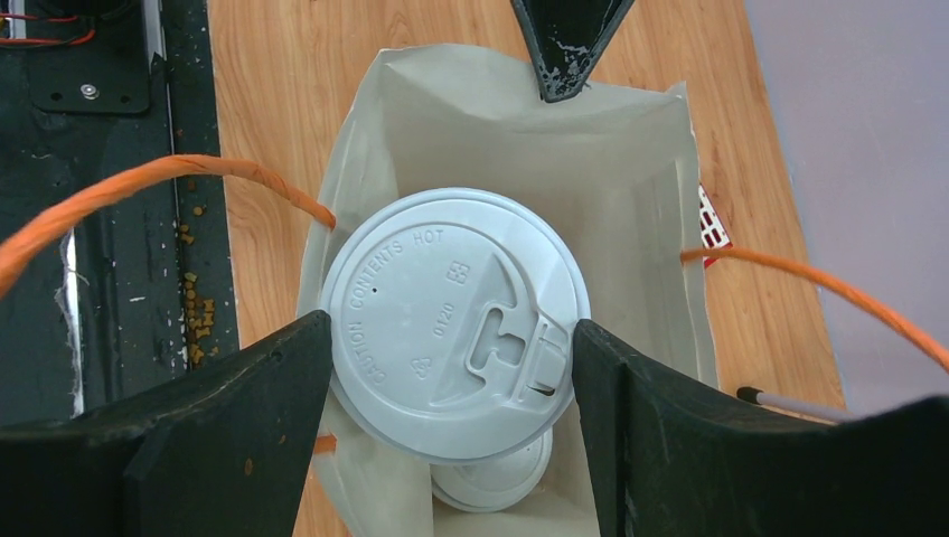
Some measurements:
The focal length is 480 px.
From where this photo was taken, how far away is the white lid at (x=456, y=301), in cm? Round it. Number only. 15
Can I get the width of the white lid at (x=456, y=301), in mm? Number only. 77
